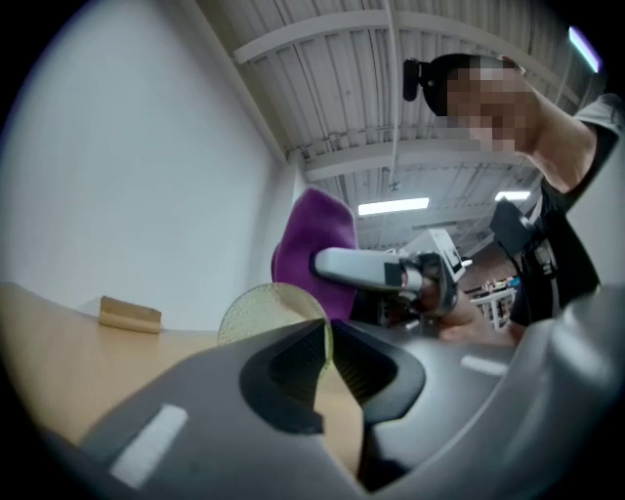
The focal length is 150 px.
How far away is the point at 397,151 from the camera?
1.49m

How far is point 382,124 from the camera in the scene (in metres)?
1.40

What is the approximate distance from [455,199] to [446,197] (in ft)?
0.94

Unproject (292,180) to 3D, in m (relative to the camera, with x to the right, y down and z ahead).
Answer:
(-0.295, -0.709, 1.456)

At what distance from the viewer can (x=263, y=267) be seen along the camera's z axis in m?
1.11

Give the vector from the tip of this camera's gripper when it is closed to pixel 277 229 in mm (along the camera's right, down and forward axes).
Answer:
(-371, -203, 1110)

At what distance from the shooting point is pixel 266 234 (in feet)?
4.07

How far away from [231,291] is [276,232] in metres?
0.59

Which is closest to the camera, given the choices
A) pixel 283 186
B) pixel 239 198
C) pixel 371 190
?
pixel 239 198

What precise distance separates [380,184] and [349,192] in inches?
22.04

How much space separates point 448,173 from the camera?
6.284 ft

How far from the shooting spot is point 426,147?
4.641 feet

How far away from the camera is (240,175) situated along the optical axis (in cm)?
100.3

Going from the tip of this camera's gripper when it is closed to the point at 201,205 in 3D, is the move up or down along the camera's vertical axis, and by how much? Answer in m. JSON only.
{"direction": "up", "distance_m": 0.293}

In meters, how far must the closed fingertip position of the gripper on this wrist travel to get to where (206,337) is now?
0.65

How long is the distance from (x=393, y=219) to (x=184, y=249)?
3394 mm

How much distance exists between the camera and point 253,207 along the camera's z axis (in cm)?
113.3

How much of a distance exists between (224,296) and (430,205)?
370.3 cm

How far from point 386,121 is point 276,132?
4.249 ft

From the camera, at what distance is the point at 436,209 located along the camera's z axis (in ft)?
9.12

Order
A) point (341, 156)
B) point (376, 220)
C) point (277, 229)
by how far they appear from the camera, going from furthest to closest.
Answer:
1. point (376, 220)
2. point (341, 156)
3. point (277, 229)

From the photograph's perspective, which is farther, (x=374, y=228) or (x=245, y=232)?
(x=374, y=228)

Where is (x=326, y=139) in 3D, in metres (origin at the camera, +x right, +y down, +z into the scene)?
(0.076, -1.380, 1.629)

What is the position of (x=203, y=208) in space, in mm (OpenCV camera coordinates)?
(-669, -224, 702)

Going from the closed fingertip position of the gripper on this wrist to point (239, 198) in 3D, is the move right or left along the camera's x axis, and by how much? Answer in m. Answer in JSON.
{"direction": "left", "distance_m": 0.609}

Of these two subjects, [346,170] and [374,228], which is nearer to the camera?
[346,170]
